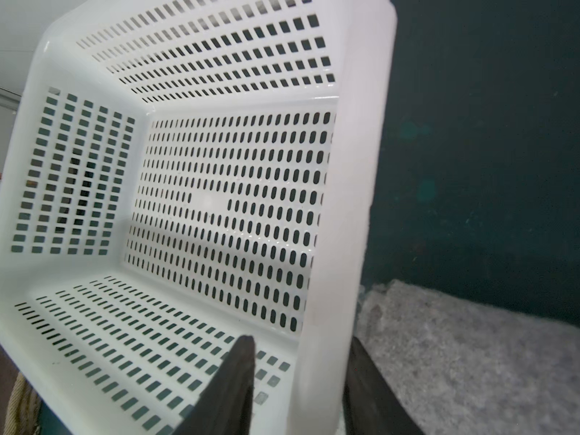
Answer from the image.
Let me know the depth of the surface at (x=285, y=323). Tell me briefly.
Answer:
7.4 in.
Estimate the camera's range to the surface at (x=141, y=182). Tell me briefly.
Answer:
About 11.3 in.
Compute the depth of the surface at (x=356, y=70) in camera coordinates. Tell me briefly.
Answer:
Looks like 3.6 in.
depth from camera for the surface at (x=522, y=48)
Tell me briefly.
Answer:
That's 6.3 in.
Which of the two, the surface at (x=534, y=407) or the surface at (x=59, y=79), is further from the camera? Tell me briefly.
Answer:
The surface at (x=59, y=79) is further away.
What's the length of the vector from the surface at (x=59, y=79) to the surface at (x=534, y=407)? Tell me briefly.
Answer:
Estimated: 16.1 in.
